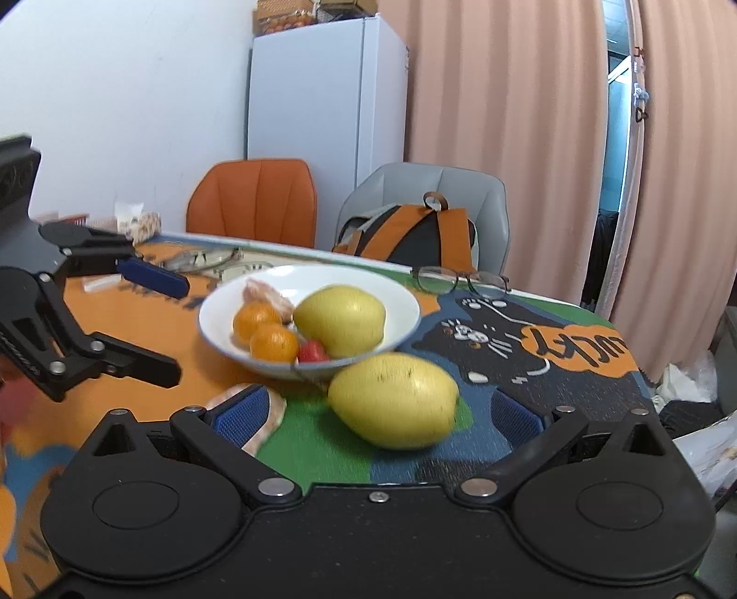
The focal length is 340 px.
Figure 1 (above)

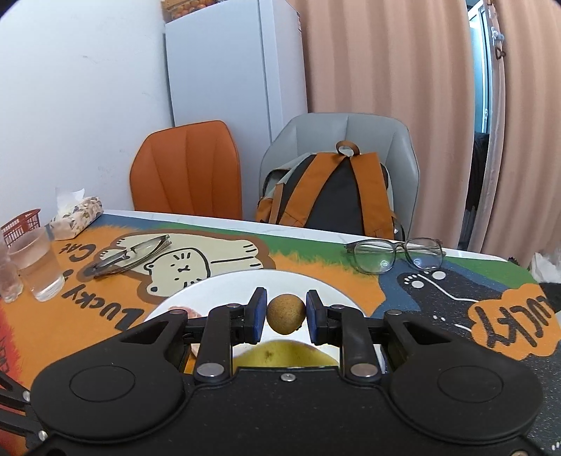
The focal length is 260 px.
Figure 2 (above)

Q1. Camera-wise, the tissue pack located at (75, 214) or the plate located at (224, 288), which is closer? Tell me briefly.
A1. The plate.

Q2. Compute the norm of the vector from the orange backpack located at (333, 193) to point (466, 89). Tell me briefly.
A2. 103.8 centimetres

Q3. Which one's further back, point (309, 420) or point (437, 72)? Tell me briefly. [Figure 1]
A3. It would be point (437, 72).

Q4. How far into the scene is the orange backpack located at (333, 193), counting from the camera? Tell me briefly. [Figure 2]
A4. Somewhere near 62.3 centimetres.

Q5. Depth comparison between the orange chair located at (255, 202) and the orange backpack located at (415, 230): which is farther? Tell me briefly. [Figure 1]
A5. Farther: the orange chair

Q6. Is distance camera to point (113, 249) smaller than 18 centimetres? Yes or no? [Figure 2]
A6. No.

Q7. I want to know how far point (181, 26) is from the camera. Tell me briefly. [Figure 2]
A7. That's 82.2 centimetres.

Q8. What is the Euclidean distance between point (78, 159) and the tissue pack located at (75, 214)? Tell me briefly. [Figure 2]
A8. Somewhere around 38.4 centimetres.

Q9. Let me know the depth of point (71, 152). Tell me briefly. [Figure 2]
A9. I'd estimate 64.3 centimetres.

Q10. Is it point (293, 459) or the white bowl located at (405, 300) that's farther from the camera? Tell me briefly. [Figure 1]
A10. The white bowl located at (405, 300) lies farther out.

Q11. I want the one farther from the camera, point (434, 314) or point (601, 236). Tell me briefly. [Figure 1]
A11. That would be point (601, 236).

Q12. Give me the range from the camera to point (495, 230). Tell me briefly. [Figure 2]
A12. Roughly 119.7 centimetres.

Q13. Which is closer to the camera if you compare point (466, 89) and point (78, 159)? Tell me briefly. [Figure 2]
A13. Going with point (78, 159).

